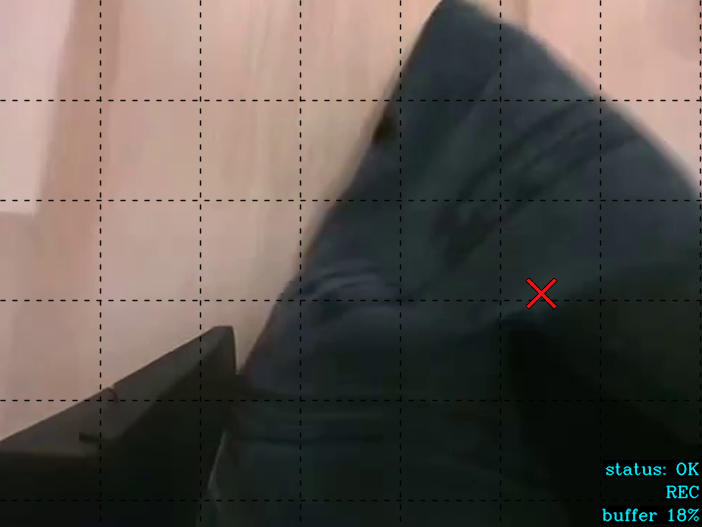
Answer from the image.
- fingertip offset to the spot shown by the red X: Right: 3.0 centimeters; up: 1.8 centimeters; back: 1.1 centimeters.
